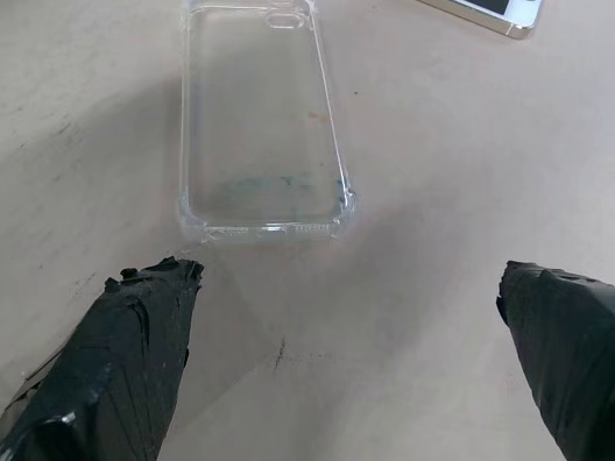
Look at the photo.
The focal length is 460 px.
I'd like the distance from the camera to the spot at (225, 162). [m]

approx. 0.163 m

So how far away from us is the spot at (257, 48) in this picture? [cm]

approx. 19.5 cm

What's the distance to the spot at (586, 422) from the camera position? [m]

approx. 0.069 m

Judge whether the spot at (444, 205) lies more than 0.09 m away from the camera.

yes

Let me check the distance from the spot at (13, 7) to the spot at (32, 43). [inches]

approx. 0.9 in

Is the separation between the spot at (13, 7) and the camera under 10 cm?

no

